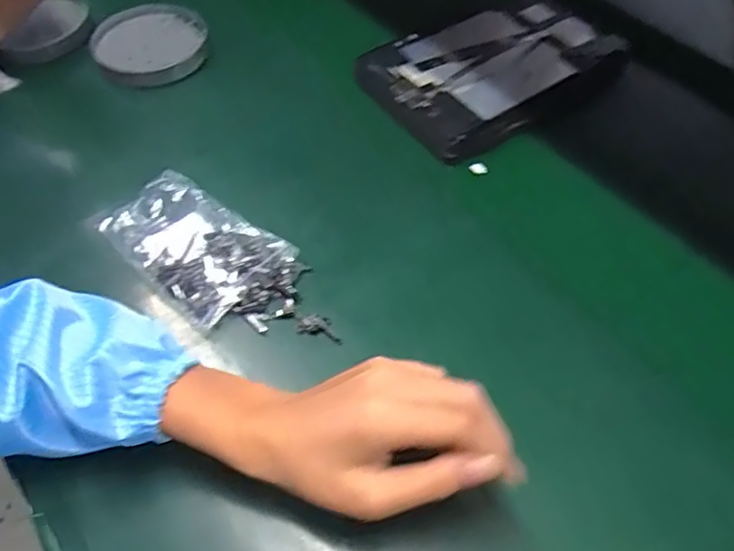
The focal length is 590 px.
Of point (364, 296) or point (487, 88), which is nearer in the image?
point (364, 296)

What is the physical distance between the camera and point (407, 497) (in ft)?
0.980

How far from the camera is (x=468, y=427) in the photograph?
295 mm

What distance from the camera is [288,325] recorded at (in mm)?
434

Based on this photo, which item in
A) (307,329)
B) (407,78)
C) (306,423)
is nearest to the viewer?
(306,423)

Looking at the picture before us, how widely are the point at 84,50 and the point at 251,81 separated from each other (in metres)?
0.184

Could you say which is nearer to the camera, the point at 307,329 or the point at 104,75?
the point at 307,329

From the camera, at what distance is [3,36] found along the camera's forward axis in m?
0.568

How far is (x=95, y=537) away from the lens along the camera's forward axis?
0.356m

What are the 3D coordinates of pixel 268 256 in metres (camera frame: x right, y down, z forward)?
(-0.077, -0.015, 0.460)

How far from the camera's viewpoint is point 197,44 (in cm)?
61.0

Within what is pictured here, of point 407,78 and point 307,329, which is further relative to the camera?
point 407,78

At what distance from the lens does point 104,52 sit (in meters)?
0.602

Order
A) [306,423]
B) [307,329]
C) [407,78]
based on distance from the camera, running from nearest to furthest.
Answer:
1. [306,423]
2. [307,329]
3. [407,78]

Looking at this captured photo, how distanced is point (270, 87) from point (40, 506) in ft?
1.403

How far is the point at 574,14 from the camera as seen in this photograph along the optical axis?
62.7cm

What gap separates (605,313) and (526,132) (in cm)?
21.4

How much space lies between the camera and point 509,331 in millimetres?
445

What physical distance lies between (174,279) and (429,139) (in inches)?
9.98

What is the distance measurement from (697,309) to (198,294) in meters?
0.365

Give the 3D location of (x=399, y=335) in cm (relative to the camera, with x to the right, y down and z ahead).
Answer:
(2.4, 4.4, 43.7)

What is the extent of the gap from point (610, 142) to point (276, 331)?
1.457 feet

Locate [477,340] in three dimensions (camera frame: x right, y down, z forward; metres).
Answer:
(0.082, 0.048, 0.443)
